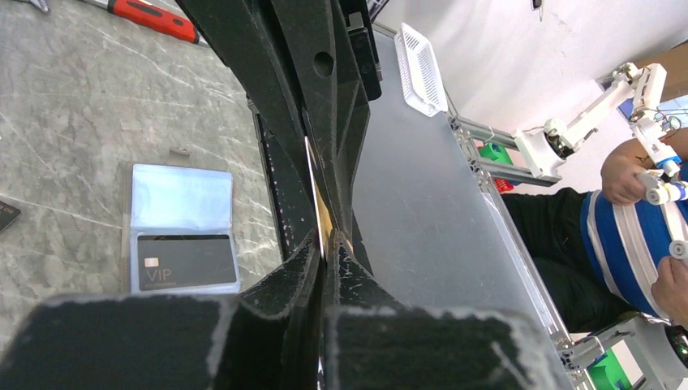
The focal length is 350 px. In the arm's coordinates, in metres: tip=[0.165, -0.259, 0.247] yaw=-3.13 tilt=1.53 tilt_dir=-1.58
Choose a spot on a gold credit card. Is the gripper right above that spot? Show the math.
Gold credit card: pixel (318, 203)
Where the gripper would land: (198, 350)
Gap right in the image ≈ -0.007 m (measured in the arm's xy plane; from this camera angle, the point appears right of the landing spot)
Gap up in the image ≈ 0.015 m
Image right, in the arm's axes = (cos(yaw), sin(yaw)) = (cos(-3.13), sin(-3.13)) = (-1.000, -0.012)
Image up, in the arm's axes = (-sin(yaw), cos(yaw)) = (0.012, -1.000)
Move = gap right × image right + gap up × image up = -0.007 × (-1.000, -0.012) + 0.015 × (0.012, -1.000) = (0.007, -0.015) m
Target = tip + move = (0.165, -0.259) + (0.007, -0.015) = (0.172, -0.274) m
Distance to move = √(0.007² + (-0.015)²) = 0.017 m
Lined up (within 0.02 m)? 0.017 < 0.02, so yes
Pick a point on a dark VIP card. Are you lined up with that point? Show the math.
Dark VIP card: pixel (185, 262)
Where the gripper would land: (198, 350)
Gap right in the image ≈ -0.034 m
Gap up in the image ≈ 0.070 m
Image right, in the arm's axes = (cos(yaw), sin(yaw)) = (cos(-3.13), sin(-3.13)) = (-1.000, -0.012)
Image up, in the arm's axes = (-sin(yaw), cos(yaw)) = (0.012, -1.000)
Move = gap right × image right + gap up × image up = -0.034 × (-1.000, -0.012) + 0.070 × (0.012, -1.000) = (0.035, -0.070) m
Target = tip + move = (0.165, -0.259) + (0.035, -0.070) = (0.200, -0.329) m
Distance to move = √(0.035² + (-0.070)²) = 0.078 m
Lined up (within 0.02 m)? 0.078 ≥ 0.02, so no
